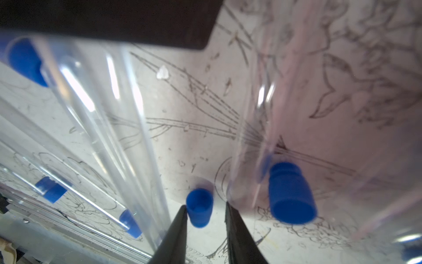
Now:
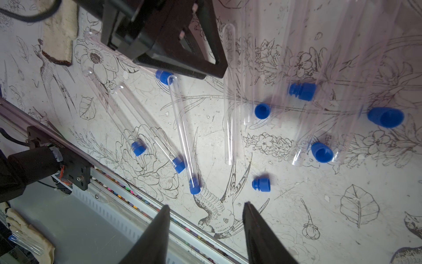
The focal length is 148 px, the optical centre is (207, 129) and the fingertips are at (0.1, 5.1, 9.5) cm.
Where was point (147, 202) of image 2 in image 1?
[102, 236]
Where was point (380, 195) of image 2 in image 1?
out of view
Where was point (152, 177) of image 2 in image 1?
[98, 217]
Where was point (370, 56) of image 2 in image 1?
out of view
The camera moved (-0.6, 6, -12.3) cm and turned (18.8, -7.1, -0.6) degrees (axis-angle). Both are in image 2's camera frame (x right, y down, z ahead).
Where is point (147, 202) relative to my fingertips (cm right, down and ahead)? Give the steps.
Same point in image 1: (102, 236)
Lens distortion: small
Corrected for the turn = (102, 236) rotated by (-18.8, 7.1, 0.6) degrees = (94, 318)
Disparity in y = 318 − 202 = 116 px
Pixels from centre = 318 − 129 = 189 px
Depth = (focal length × move down − pixels from centre × move ahead) / disparity = (148 × 6 − 189 × (-12.3)) / 116 = (888 − (-2324.7)) / 116 = 3212.7 / 116 = 27.7 cm
Right of the camera ≈ -11.1 cm
Down from the camera ≈ 12.8 cm
From the fingertips = (right, down, depth) − fingertips = (-11.1, 12.8, 27.7) − (0.1, 5.1, 9.5) = (-11.2, 7.7, 18.2) cm
Between the fingers? no
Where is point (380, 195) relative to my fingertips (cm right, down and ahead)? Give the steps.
Same point in image 1: out of view, so can't triangulate
Estimated depth ≈ 15.3 cm
Right of the camera ≈ 17.9 cm
Down from the camera ≈ 6.4 cm
From the fingertips = (right, down, depth) − fingertips = (17.9, 6.4, 15.3) − (0.1, 5.1, 9.5) = (17.8, 1.3, 5.8) cm
Between the fingers? no
